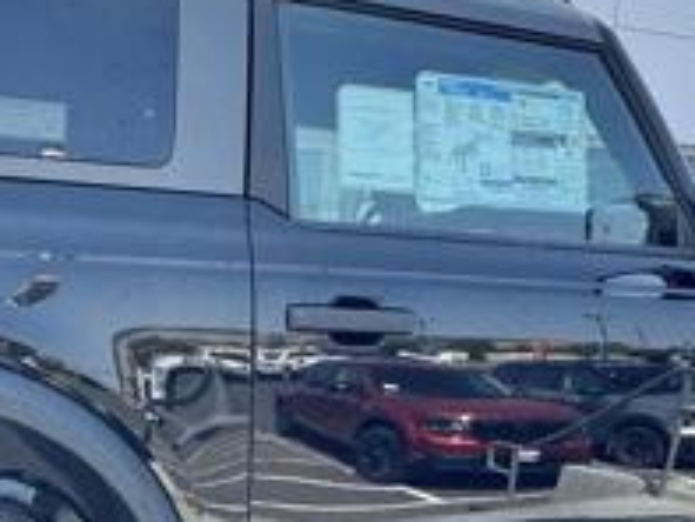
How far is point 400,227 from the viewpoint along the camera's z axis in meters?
2.37

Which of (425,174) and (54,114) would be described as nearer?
(54,114)

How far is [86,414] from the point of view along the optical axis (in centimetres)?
193

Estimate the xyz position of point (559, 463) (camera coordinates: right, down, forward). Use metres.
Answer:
(0.53, 0.53, 2.45)

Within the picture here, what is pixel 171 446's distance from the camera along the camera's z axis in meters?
2.03

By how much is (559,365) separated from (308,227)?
73 centimetres

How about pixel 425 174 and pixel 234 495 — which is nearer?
pixel 234 495

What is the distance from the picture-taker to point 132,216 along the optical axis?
6.70 feet

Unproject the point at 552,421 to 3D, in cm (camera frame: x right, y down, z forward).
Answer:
(50, 41, 242)

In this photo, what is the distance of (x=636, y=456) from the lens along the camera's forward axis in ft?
8.36

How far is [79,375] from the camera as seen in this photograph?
6.36ft

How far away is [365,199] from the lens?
7.83ft

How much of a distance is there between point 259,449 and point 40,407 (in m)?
0.50

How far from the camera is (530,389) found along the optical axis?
7.83 feet

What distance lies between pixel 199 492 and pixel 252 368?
0.30 metres

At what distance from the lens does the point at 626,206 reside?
2698mm

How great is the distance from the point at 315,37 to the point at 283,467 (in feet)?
3.38

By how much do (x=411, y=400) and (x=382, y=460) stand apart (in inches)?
6.1

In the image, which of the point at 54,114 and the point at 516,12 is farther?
the point at 516,12

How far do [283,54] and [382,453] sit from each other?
0.96 metres

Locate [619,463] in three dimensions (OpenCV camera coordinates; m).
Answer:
(0.70, 0.54, 2.53)
